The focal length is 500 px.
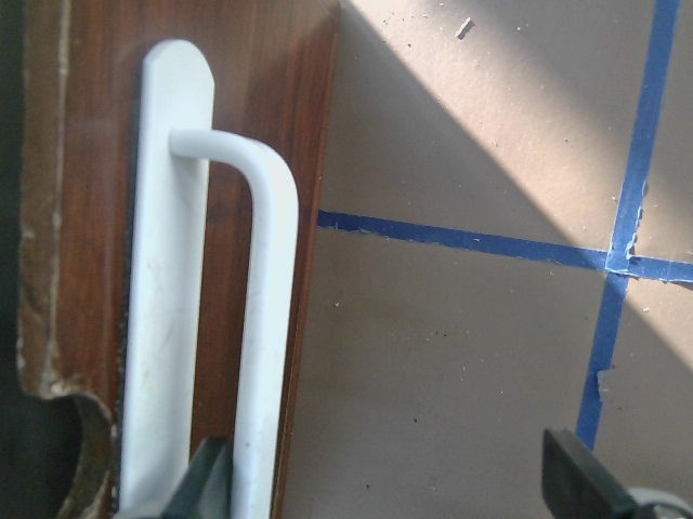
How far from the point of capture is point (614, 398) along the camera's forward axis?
25.0cm

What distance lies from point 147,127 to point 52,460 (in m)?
0.08

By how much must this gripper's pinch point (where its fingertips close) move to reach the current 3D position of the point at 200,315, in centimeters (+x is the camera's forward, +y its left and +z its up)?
(0.0, 5.9, 4.1)

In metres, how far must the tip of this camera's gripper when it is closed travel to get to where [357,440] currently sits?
0.14

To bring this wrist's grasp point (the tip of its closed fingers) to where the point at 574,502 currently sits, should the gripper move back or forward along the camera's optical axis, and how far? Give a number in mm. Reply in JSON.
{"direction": "back", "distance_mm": 36}

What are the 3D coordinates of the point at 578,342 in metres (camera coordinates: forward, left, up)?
(0.253, -0.116, -0.041)

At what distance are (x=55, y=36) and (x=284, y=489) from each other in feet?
0.91

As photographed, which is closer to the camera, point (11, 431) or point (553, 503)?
point (11, 431)

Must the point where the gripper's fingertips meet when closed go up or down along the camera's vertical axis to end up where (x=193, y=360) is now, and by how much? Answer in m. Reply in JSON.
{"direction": "up", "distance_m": 0.030}

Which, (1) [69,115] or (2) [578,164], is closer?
(1) [69,115]

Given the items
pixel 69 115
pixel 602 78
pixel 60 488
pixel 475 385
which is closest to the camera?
pixel 69 115

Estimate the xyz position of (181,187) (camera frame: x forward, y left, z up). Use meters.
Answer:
(0.125, 0.042, 0.018)

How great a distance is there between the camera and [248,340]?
120 mm

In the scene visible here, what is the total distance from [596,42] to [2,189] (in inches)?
9.86

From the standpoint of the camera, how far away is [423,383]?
277 mm

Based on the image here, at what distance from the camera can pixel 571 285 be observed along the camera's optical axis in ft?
0.82

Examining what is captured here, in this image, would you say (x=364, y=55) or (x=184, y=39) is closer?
(x=184, y=39)

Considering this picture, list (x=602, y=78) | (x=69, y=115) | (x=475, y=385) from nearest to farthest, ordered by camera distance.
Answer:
(x=69, y=115) → (x=602, y=78) → (x=475, y=385)

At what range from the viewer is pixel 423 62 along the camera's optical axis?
0.864 feet

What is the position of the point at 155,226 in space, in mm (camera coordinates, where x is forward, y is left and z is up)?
(119, 45, 8)

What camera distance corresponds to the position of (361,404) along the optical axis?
289mm

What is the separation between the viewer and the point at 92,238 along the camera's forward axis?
0.11 m

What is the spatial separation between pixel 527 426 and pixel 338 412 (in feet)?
0.34

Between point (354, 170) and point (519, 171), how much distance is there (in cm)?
8.7

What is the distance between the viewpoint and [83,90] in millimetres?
100

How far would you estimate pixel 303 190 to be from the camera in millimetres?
258

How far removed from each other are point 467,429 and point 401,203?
12.8 centimetres
